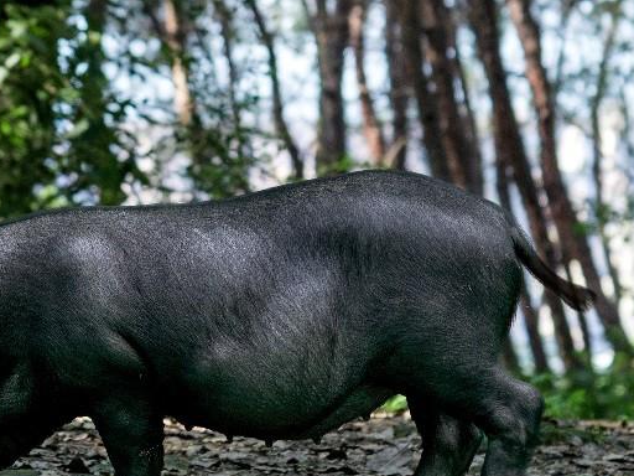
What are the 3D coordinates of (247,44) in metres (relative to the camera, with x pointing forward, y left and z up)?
(24.91, 1.04, 2.87)

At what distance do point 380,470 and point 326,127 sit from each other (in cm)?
1712

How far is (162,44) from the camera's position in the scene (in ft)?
36.1

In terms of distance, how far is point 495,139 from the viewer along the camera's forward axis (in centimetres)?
1365

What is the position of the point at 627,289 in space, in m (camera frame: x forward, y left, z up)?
(16.10, -2.94, -0.49)

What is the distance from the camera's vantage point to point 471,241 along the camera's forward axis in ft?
15.3

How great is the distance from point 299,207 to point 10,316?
2.81 ft

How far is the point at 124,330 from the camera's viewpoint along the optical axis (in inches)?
180

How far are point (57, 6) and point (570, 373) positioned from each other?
499 centimetres

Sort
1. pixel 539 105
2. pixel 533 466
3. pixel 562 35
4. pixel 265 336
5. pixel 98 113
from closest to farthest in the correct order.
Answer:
pixel 265 336 < pixel 533 466 < pixel 98 113 < pixel 539 105 < pixel 562 35

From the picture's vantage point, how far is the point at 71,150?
10291mm

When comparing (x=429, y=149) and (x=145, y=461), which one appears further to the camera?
(x=429, y=149)

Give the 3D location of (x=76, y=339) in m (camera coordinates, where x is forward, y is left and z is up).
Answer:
(4.55, 0.65, -0.27)

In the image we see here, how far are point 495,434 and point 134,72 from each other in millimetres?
6528

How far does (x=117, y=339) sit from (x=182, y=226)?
0.38m

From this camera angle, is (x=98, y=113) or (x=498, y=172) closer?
(x=98, y=113)

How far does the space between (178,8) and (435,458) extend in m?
7.87

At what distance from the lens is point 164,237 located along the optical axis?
468 cm

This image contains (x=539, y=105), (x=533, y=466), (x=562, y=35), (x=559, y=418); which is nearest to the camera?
(x=533, y=466)

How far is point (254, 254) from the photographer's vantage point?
4647mm

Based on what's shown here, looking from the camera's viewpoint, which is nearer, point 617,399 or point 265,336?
point 265,336

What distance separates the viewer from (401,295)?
4.60m

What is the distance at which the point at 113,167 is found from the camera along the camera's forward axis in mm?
10231
